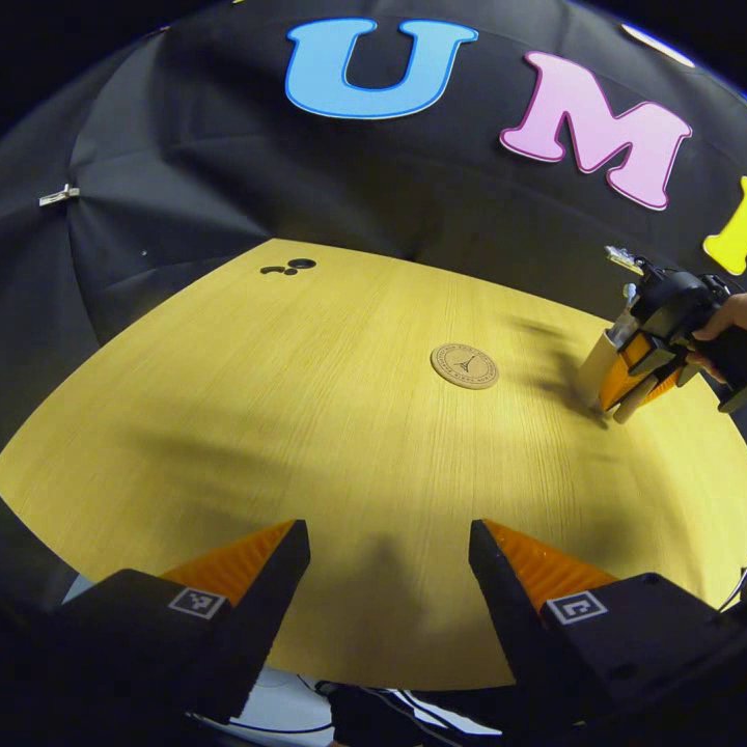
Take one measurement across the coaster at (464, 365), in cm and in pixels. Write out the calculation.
Actual span: about 9.6 cm
Edge pixels: (430, 352), (497, 379)
Span in the image = sqrt((497 - 430)^2 + (379 - 352)^2) = 72 px
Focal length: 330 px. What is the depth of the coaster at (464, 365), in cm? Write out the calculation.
Depth = focal length * actual span / span in the image = 330 * 9.6 / 72 = 44.0 cm
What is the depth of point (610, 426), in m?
0.391
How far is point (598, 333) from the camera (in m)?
0.616
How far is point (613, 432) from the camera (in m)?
0.382
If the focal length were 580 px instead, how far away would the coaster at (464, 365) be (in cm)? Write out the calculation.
Depth = focal length * actual span / span in the image = 580 * 9.6 / 72 = 77.3 cm
